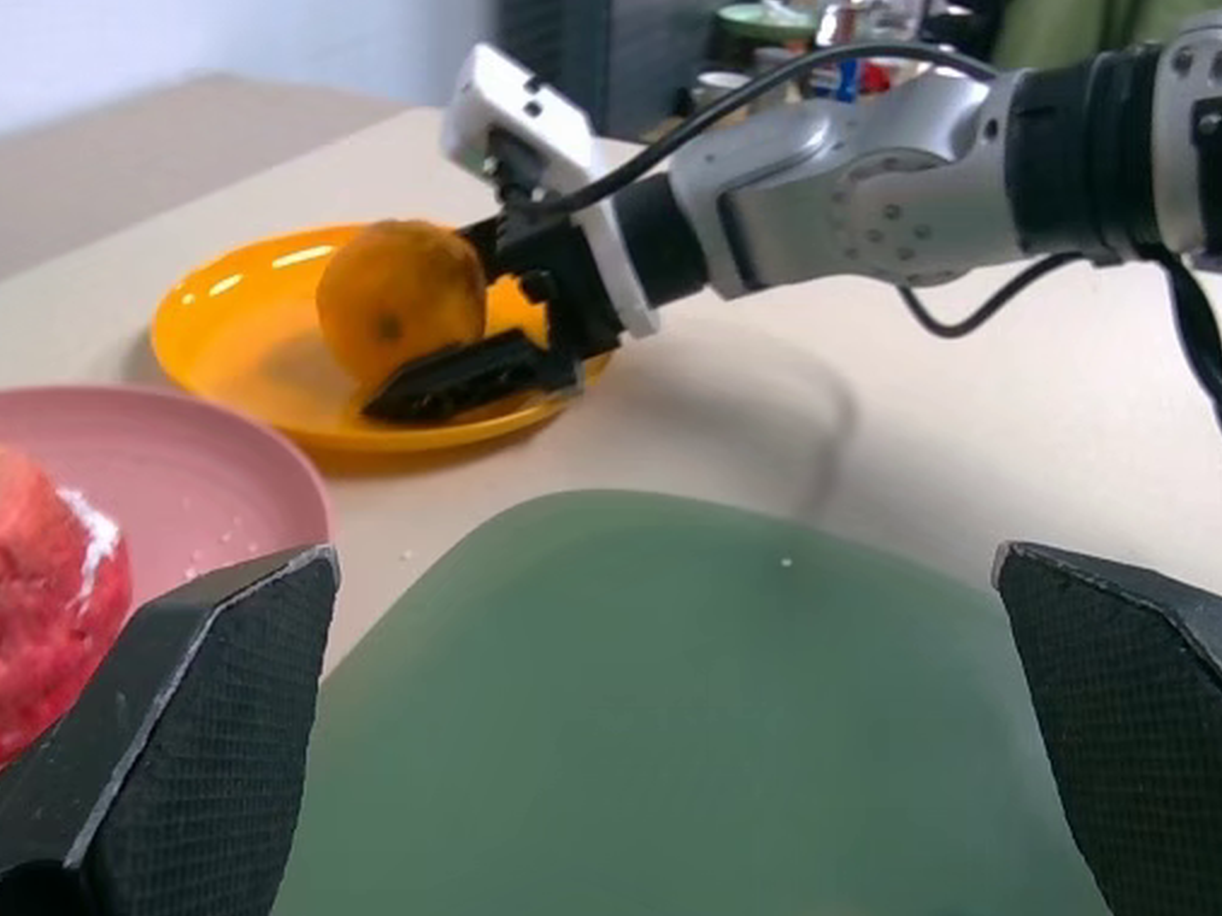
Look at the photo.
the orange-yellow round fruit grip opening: 7 cm
